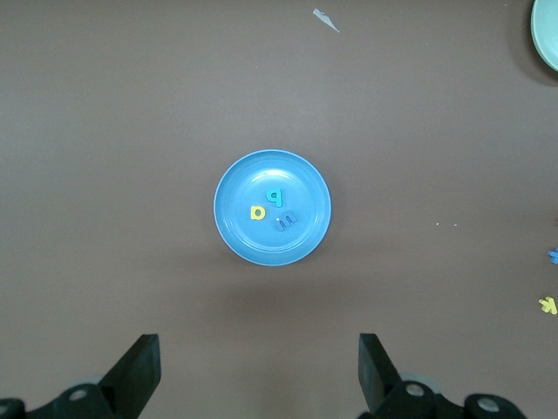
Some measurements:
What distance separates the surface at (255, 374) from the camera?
25.0 in
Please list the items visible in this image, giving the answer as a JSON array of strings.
["blue plate", "teal letter-shaped piece", "yellow letter-shaped piece", "blue letter-shaped piece", "partly visible pale aqua round object", "small pale pointed scrap", "small yellow piece at the right edge", "small blue piece at the right edge", "two dark gripper fingers"]
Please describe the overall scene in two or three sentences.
A round blue plate rests on a plain grey-brown surface and holds teal, yellow and blue letter-shaped pieces. Small yellow and blue pieces lie near the right edge, a pale pointed scrap lies near the top, and part of a pale aqua round object appears in the upper right corner. Two dark gripper fingers extend into view from the bottom.
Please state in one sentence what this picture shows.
The picture shows a blue plate holding three small colourful letter-shaped pieces on a plain grey-brown surface, with two dark gripper fingers at the bottom of the view.
